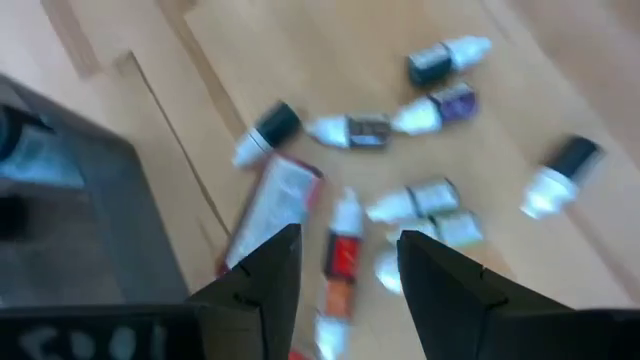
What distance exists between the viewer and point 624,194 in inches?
7.68

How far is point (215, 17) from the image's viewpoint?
0.253 metres

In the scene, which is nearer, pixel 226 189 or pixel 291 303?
pixel 291 303

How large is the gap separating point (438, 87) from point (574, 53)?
0.298ft

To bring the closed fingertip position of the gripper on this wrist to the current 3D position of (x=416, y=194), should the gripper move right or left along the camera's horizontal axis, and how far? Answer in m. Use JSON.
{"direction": "right", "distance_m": 0.046}

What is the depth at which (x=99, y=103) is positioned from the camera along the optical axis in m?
0.254

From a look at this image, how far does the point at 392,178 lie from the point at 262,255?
0.489ft

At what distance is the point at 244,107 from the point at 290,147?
4.7 centimetres

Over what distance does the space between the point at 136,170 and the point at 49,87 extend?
12.1 centimetres

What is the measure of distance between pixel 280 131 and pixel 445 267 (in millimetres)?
157

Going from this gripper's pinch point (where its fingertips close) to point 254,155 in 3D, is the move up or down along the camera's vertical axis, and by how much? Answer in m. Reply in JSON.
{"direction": "up", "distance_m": 0.038}

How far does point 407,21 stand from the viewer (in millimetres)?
231

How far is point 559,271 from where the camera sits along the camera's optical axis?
193mm

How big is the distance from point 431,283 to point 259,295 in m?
0.044

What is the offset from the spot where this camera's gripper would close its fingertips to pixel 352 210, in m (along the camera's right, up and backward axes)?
(0.009, 0.001, -0.099)

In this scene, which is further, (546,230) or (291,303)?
(546,230)

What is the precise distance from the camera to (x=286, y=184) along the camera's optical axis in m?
0.199

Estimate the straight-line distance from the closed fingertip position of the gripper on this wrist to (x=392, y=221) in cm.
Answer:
9.8

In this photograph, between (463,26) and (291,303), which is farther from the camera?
(463,26)

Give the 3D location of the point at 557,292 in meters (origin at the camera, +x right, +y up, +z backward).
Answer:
(0.140, -0.065, -0.191)

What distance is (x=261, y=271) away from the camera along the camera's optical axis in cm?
7.1

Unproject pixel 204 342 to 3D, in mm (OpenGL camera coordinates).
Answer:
(-13, -18, -36)

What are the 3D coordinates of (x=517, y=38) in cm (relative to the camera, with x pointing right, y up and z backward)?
(13.3, 9.9, -21.9)

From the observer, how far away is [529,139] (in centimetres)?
20.7

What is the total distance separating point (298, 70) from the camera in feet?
0.774
